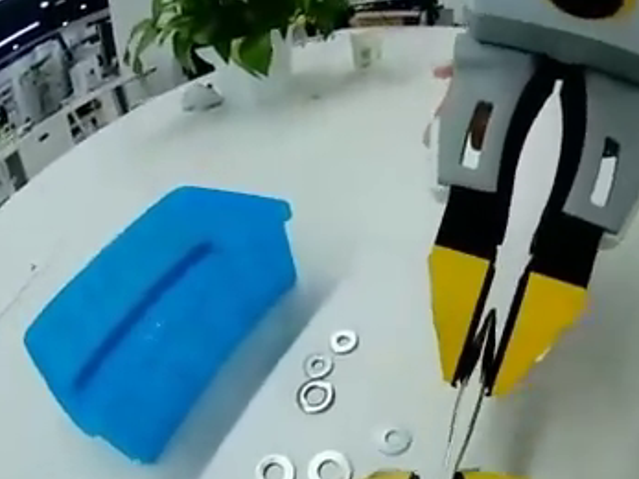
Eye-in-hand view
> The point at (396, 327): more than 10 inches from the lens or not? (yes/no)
no
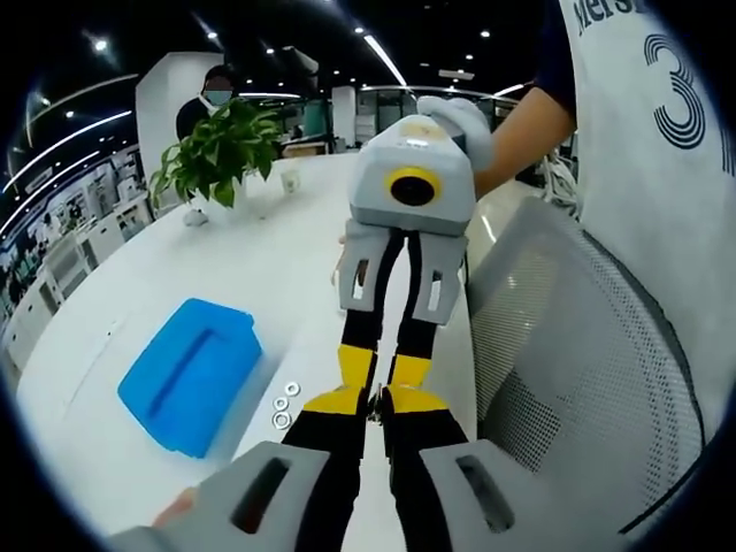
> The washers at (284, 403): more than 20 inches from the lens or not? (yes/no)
no
